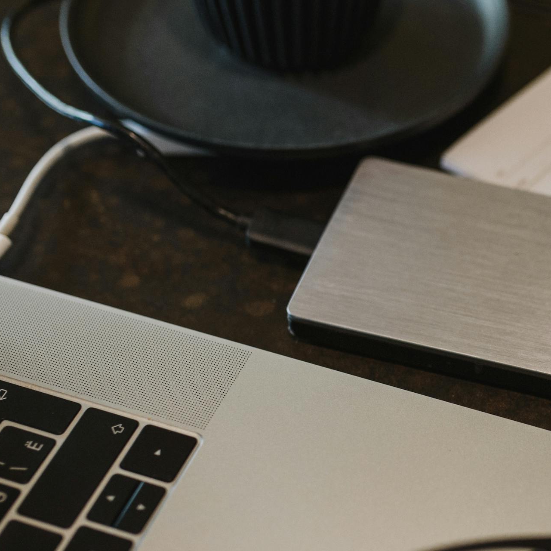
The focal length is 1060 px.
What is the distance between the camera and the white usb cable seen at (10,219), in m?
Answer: Its depth is about 0.358 m.
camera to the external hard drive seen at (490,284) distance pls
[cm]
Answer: The external hard drive seen at (490,284) sits about 32.6 cm away.
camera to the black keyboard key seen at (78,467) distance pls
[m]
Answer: About 0.290 m.
